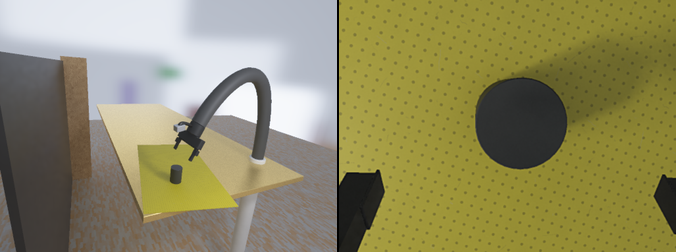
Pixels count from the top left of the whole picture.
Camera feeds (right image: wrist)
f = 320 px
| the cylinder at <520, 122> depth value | 7.0 inches |
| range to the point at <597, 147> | 10.0 inches |
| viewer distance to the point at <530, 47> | 9.4 inches |
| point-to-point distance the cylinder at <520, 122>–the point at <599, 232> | 5.5 inches |
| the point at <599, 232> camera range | 10.4 inches |
